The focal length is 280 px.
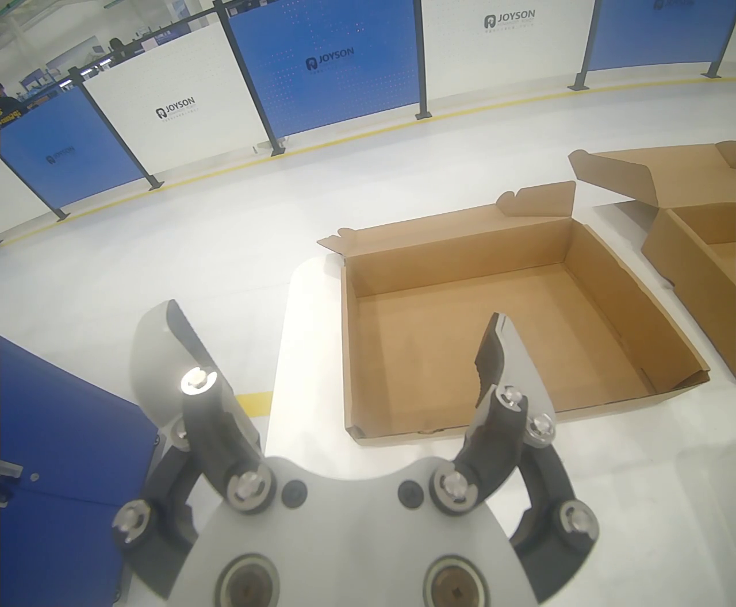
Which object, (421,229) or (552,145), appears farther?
(552,145)

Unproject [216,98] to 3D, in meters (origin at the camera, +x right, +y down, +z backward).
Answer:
(-1.302, -1.894, -2.432)

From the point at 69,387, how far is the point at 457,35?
3.335 m

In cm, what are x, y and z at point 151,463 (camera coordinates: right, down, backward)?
(-82.6, 64.1, -104.9)

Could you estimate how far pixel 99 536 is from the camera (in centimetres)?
79.4

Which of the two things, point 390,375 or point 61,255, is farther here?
point 61,255

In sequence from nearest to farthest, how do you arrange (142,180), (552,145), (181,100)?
(552,145), (181,100), (142,180)

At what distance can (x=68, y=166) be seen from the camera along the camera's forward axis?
2755 mm

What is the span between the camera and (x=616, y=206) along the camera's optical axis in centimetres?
43.4

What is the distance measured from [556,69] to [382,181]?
2051mm

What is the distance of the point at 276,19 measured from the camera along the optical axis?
6.564ft

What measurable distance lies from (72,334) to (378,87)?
10.164 feet

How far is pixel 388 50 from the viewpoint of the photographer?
221.4 centimetres

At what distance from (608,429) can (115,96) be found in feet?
12.499

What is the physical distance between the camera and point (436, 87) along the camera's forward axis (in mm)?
2461

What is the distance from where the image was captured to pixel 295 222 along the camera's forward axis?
1.953 meters

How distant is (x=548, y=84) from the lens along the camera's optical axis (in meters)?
2.485

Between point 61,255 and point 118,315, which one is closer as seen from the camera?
point 118,315

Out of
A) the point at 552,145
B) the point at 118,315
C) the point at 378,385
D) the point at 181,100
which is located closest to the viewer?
the point at 378,385

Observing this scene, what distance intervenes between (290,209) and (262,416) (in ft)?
4.993

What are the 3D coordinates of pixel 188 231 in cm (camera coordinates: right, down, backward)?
(-137.7, -58.3, -219.8)

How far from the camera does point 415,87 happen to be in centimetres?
244.3

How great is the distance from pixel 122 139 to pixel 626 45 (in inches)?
190.74
